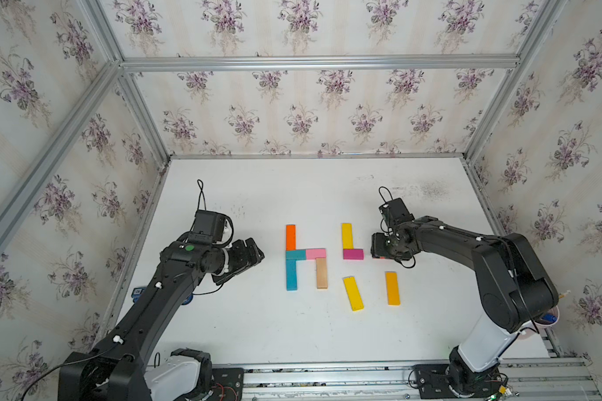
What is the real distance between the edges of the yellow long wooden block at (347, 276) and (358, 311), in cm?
9.6
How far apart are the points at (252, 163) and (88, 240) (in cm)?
58.7
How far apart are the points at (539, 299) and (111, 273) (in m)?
1.04
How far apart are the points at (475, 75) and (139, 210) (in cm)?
120.3
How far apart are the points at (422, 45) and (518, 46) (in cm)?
27.9
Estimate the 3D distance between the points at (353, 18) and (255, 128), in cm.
49.5
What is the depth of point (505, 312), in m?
0.48
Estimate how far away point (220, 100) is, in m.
1.09
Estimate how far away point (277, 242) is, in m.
0.99
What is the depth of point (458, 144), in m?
1.25
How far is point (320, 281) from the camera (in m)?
0.91
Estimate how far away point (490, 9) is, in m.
0.88
